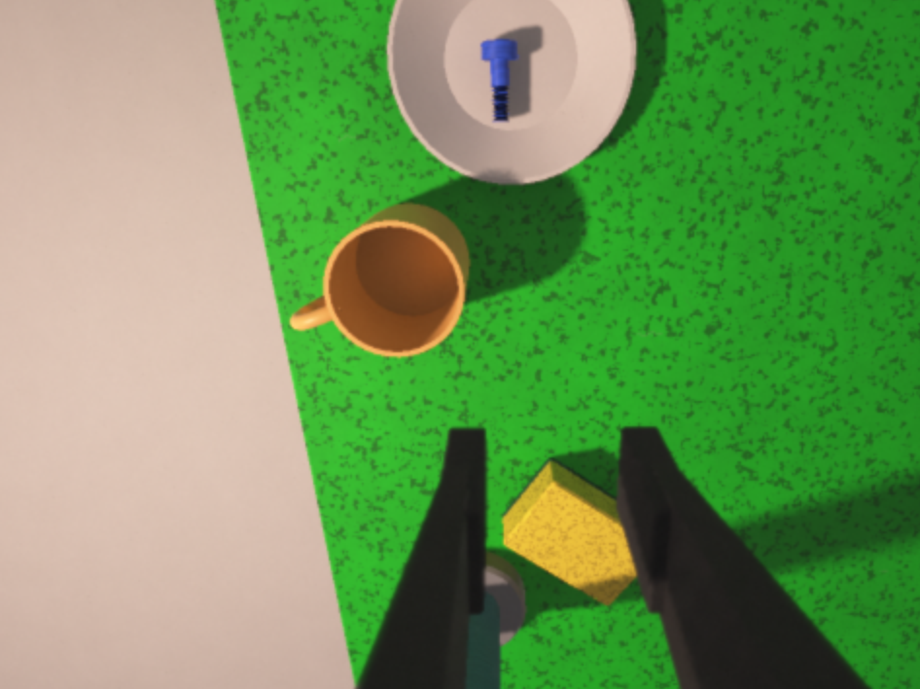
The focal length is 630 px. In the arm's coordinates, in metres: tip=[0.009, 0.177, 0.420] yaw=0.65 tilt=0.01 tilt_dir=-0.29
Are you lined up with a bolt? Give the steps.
Bolt: at (498, 72)
Where the gripper would land: (511, 217)
Offset right in the image ≈ -0.008 m
Offset up in the image ≈ 0.092 m
Image right, in the arm's axes = (cos(yaw), sin(yaw)) = (cos(0.65), sin(0.65)) = (0.796, 0.605)
Image up, in the arm's axes = (-sin(yaw), cos(yaw)) = (-0.605, 0.796)
Move = offset right · image right + offset up · image up = -0.008 · (0.796, 0.605) + 0.092 · (-0.605, 0.796) = (-0.062, 0.068) m
Goal = tip + move = (0.009, 0.177) + (-0.062, 0.068) = (-0.053, 0.245) m
Distance to move = √((-0.062)² + 0.068²) = 0.092 m
Lined up (within 0.02 m)? 0.092 ≥ 0.02, so no
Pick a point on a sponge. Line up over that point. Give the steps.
Sponge: at (570, 532)
Where the gripper would land: (511, 217)
Offset right in the image ≈ 0.042 m
Offset up in the image ≈ -0.228 m
Image right, in the arm's axes = (cos(yaw), sin(yaw)) = (cos(0.65), sin(0.65)) = (0.796, 0.605)
Image up, in the arm's axes = (-sin(yaw), cos(yaw)) = (-0.605, 0.796)
Move = offset right · image right + offset up · image up = 0.042 · (0.796, 0.605) + (-0.228) · (-0.605, 0.796) = (0.171, -0.156) m
Goal = tip + move = (0.009, 0.177) + (0.171, -0.156) = (0.180, 0.021) m
Distance to move = √(0.171² + (-0.156)²) = 0.231 m
Lined up to begin with (within 0.02 m)? 0.231 ≥ 0.02, so no
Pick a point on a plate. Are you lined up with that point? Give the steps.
Plate: at (553, 37)
Where the gripper would land: (511, 217)
Offset right in the image ≈ 0.027 m
Offset up in the image ≈ 0.114 m
Image right, in the arm's axes = (cos(yaw), sin(yaw)) = (cos(0.65), sin(0.65)) = (0.796, 0.605)
Image up, in the arm's axes = (-sin(yaw), cos(yaw)) = (-0.605, 0.796)
Move = offset right · image right + offset up · image up = 0.027 · (0.796, 0.605) + 0.114 · (-0.605, 0.796) = (-0.047, 0.107) m
Goal = tip + move = (0.009, 0.177) + (-0.047, 0.107) = (-0.038, 0.284) m
Distance to move = √((-0.047)² + 0.107²) = 0.117 m
Lined up (within 0.02 m)? 0.117 ≥ 0.02, so no
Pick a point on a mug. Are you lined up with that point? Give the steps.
Mug: at (393, 283)
Where the gripper would land: (511, 217)
Offset right in the image ≈ -0.084 m
Offset up in the image ≈ -0.045 m
Image right, in the arm's axes = (cos(yaw), sin(yaw)) = (cos(0.65), sin(0.65)) = (0.796, 0.605)
Image up, in the arm's axes = (-sin(yaw), cos(yaw)) = (-0.605, 0.796)
Move = offset right · image right + offset up · image up = -0.084 · (0.796, 0.605) + (-0.045) · (-0.605, 0.796) = (-0.040, -0.087) m
Goal = tip + move = (0.009, 0.177) + (-0.040, -0.087) = (-0.031, 0.090) m
Distance to move = √((-0.040)² + (-0.087)²) = 0.096 m
Lined up (within 0.02 m)? 0.096 ≥ 0.02, so no
